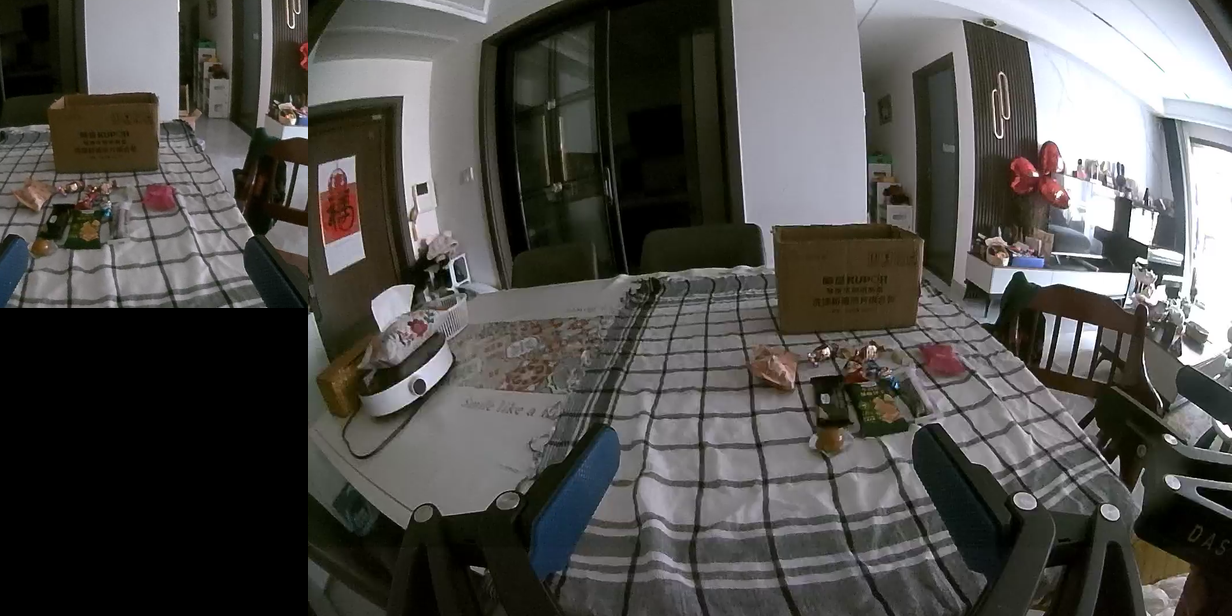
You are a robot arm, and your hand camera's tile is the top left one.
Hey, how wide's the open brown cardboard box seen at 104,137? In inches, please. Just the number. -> 9.1
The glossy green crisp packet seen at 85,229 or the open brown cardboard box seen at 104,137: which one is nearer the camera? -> glossy green crisp packet
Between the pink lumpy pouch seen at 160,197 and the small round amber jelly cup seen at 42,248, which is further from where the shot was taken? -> pink lumpy pouch
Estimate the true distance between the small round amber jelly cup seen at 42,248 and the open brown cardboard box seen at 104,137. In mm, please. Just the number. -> 274
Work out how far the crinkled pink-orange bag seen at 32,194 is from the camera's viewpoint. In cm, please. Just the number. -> 44.7
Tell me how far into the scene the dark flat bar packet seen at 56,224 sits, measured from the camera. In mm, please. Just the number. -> 396
